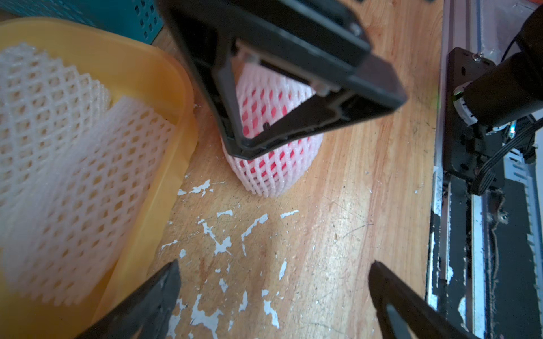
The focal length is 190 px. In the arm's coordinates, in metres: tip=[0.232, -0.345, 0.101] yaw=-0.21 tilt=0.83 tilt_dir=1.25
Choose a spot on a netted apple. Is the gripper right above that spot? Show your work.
Netted apple: at (272, 166)
Where the gripper would land: (264, 257)
Gap right in the image: about 0.001 m
Gap up in the image: about 0.061 m
Image right, in the arm's axes = (cos(yaw), sin(yaw)) = (cos(-0.21), sin(-0.21)) = (0.978, -0.208)
Image up, in the arm's axes = (-sin(yaw), cos(yaw)) = (0.208, 0.978)
Move = gap right * image right + gap up * image up = 0.001 * (0.978, -0.208) + 0.061 * (0.208, 0.978) = (0.014, 0.059) m
Target = tip + move = (0.232, -0.345) + (0.014, 0.059) = (0.246, -0.286) m
Distance to move = sqrt(0.014^2 + 0.059^2) = 0.061 m
Lined up (within 0.02 m)? 0.061 >= 0.02, so no
